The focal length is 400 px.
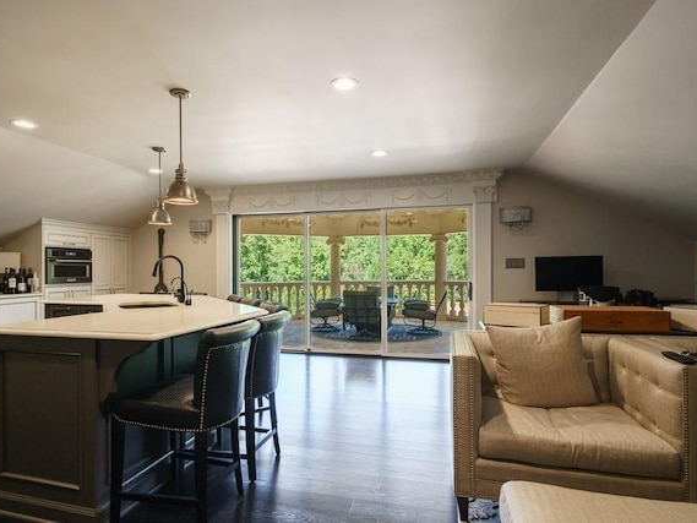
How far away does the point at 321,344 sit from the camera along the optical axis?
585 cm

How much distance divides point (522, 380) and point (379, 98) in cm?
202

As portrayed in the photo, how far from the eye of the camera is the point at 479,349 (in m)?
2.40

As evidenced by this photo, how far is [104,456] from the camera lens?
1833 millimetres

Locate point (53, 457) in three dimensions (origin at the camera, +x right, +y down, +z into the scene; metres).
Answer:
(-1.39, 0.92, 1.85)

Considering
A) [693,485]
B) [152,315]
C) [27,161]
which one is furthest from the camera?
[27,161]

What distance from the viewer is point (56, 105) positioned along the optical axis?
2858 millimetres

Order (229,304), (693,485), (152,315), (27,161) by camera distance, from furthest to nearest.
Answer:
(27,161), (229,304), (152,315), (693,485)

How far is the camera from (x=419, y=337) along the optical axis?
5818mm

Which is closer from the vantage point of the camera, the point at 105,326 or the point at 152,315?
the point at 105,326

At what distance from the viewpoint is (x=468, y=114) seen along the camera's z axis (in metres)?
3.14

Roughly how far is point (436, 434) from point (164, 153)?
3669 millimetres

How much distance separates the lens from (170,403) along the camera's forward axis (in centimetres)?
179

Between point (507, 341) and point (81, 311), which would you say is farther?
point (81, 311)

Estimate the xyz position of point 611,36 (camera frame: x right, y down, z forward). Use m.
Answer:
(1.33, -1.14, 2.07)

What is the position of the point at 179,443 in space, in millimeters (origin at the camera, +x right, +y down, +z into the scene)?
(-1042, 1124, 2442)

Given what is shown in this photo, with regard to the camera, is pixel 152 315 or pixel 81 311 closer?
pixel 152 315

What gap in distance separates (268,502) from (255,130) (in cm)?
278

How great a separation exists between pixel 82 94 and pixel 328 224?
3.53 meters

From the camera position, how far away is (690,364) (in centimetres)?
167

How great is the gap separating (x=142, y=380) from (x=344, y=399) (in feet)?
6.37

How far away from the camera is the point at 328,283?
582 centimetres

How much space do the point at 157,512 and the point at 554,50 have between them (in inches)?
125
